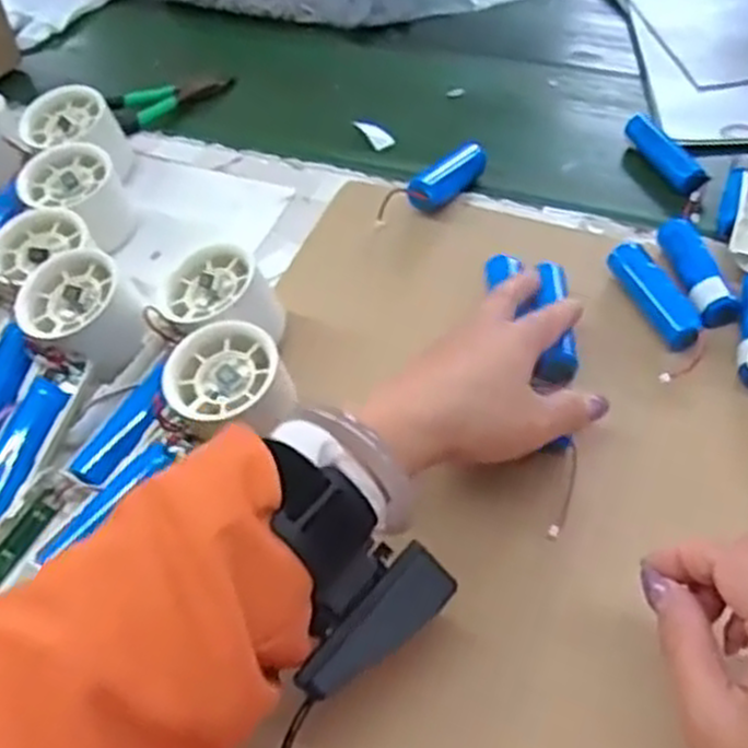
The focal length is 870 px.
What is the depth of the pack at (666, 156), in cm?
61.1
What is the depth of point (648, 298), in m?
0.501
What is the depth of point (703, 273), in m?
0.510
